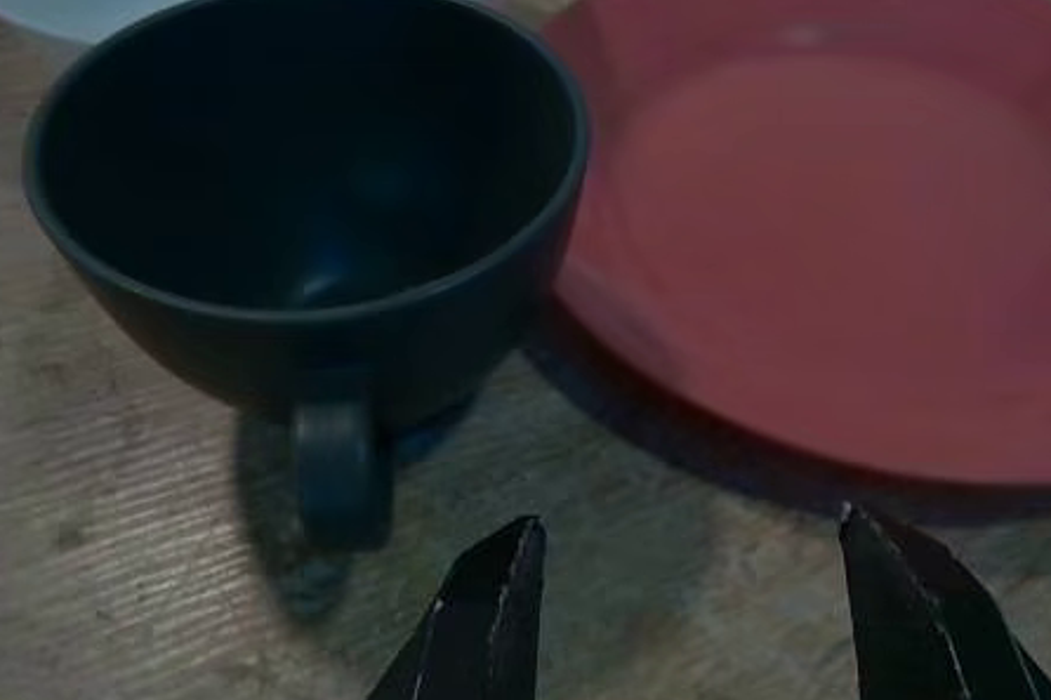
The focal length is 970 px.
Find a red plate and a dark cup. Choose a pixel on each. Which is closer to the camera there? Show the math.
Red plate: at (913, 225), depth ≈ 26.0 cm
Dark cup: at (309, 182), depth ≈ 21.0 cm
Comparison: 21.0 < 26.0
Closer: dark cup
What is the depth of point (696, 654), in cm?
18.0
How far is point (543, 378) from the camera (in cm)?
22.0
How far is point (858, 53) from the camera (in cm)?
30.8
